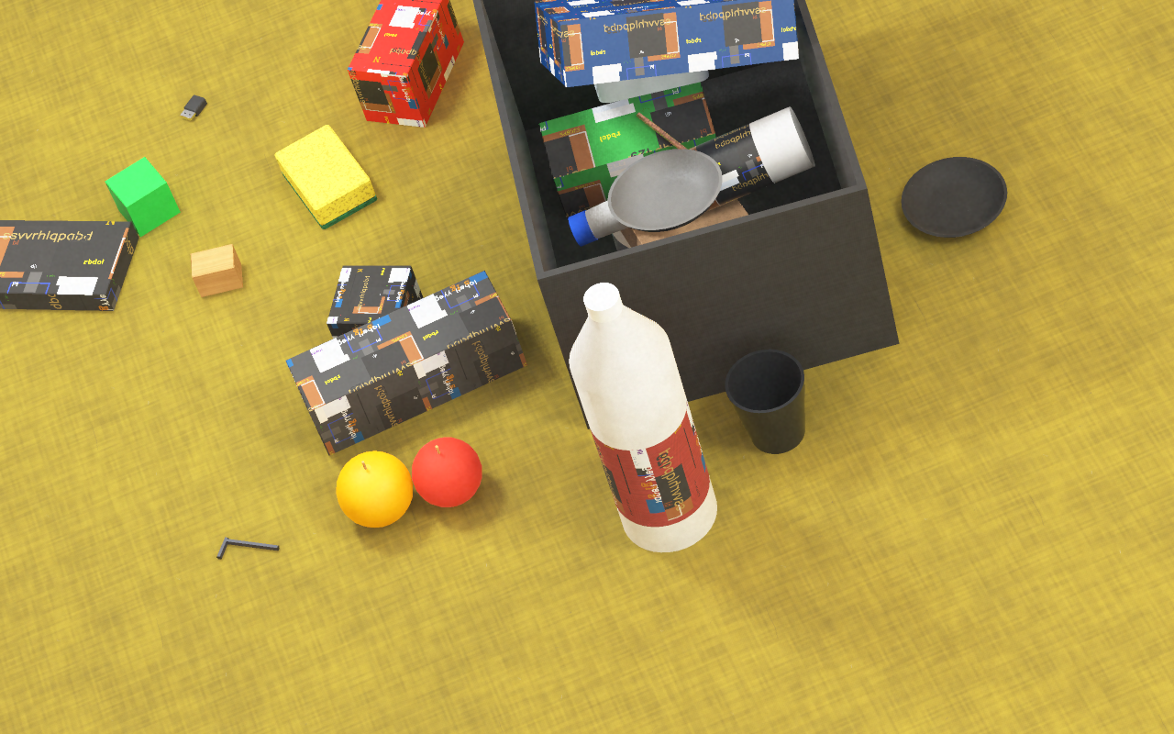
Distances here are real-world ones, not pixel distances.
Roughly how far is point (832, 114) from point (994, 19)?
0.375m

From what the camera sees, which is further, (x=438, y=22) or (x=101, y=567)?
(x=438, y=22)

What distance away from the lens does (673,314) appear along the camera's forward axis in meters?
2.885

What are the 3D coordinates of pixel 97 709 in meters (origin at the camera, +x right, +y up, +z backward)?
(-0.443, -0.310, -2.902)

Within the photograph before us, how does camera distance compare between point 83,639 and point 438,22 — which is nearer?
point 83,639

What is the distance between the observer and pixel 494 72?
9.804ft

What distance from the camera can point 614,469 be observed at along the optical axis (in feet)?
9.182

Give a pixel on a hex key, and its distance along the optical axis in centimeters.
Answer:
[244, 544], 298.0 centimeters

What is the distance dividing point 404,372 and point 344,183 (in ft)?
0.956

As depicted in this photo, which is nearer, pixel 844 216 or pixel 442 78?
pixel 844 216

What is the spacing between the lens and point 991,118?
10.245 ft

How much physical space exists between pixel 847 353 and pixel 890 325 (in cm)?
5.0

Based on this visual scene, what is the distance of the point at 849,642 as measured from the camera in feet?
9.126

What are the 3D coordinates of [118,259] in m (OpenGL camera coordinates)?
(-0.469, 0.108, -3.211)

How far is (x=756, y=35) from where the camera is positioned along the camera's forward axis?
114.68 inches

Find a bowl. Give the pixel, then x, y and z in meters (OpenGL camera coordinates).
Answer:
(954, 196), at (0.351, 0.163, -3.065)

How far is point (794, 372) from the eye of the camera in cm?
289.8

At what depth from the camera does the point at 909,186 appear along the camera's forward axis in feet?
10.063

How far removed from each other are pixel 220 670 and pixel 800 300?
622 mm
